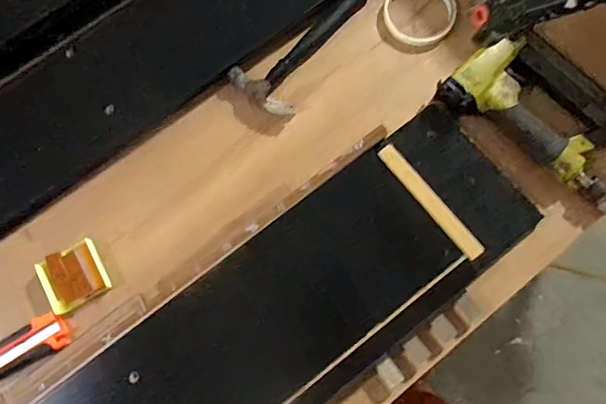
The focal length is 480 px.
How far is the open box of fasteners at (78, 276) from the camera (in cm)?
53.5
